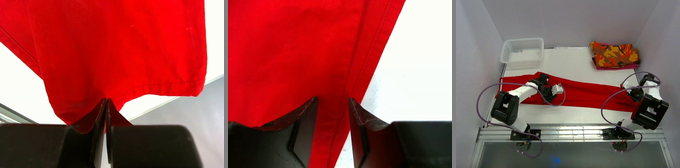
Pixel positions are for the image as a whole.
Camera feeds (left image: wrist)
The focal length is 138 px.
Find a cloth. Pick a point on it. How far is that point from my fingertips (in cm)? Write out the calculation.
Where the fingertips would meet: pixel (106, 101), depth ≈ 14.9 cm
Cloth: pixel (115, 45), depth ≈ 15.0 cm
Ahead = object depth - fingertip depth = 15.0 - 14.9 = 0.1 cm
Right of the fingertips ≈ 1.0 cm
Down from the fingertips ≈ -6.1 cm
Distance = sqrt(ahead^2 + right^2 + down^2) = sqrt(0.1^2 + 1.0^2 + (-6.1)^2) = 6.2 cm
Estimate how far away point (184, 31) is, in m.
0.14
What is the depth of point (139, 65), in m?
0.17
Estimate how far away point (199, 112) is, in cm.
22.4
